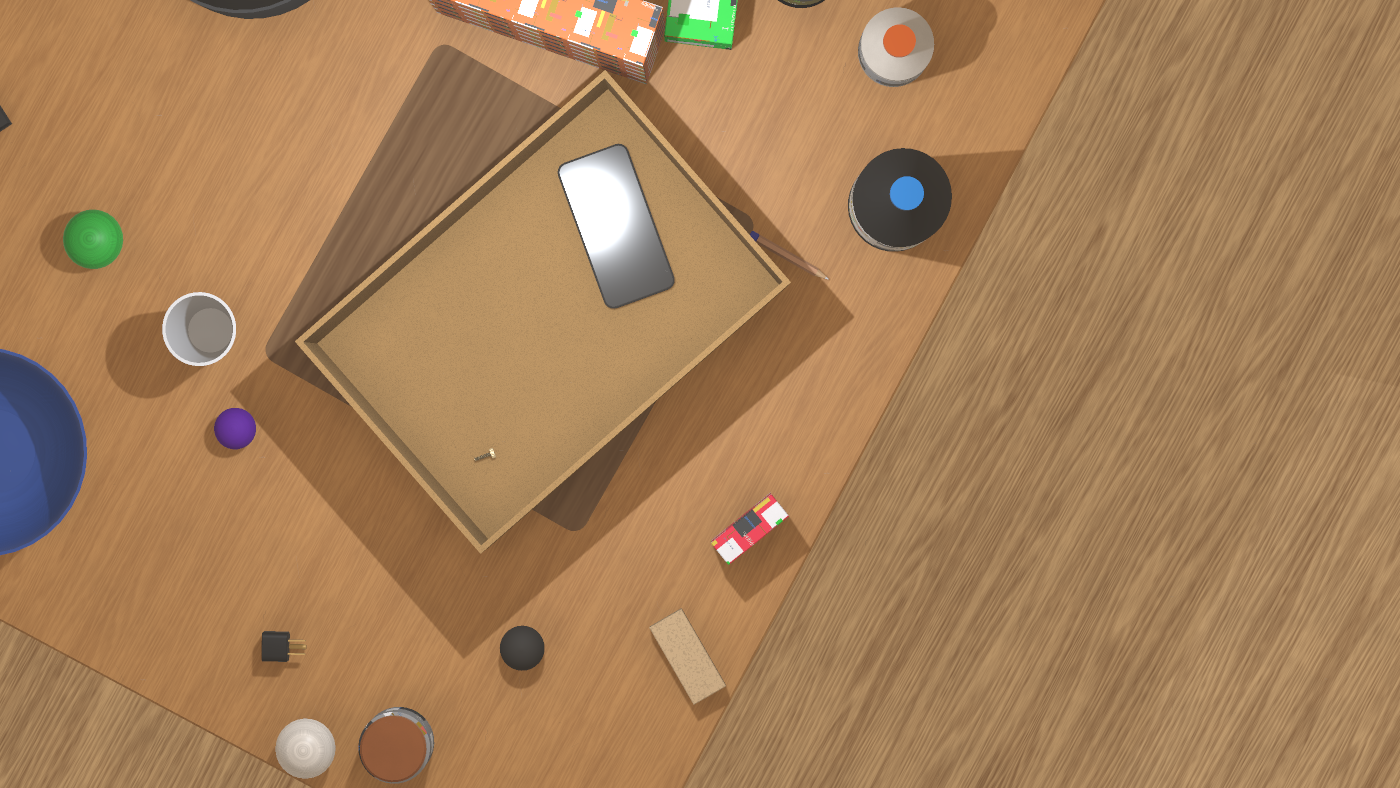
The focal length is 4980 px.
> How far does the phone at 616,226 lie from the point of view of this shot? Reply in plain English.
I'd say 4.74 metres.
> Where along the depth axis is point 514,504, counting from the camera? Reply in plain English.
4.75 metres.
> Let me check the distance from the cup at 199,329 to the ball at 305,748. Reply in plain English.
~0.41 metres
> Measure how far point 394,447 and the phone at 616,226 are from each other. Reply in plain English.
0.33 metres or so.
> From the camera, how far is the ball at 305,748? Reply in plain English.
It's 4.70 metres away.
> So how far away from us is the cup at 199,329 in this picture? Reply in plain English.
The depth is 4.75 metres.
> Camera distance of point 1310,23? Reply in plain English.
Somewhere near 5.67 metres.
